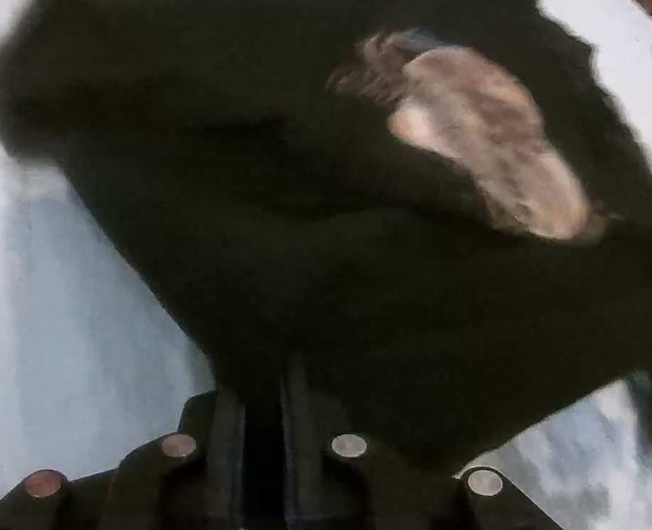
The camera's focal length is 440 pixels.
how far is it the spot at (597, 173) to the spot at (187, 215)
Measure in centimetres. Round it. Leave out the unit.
25

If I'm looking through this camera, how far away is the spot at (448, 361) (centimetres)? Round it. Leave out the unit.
16

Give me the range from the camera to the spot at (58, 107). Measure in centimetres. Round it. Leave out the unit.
17

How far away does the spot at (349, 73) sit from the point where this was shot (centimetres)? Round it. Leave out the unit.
22

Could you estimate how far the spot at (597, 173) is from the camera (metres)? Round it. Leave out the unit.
0.24

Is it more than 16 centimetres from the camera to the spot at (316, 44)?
yep

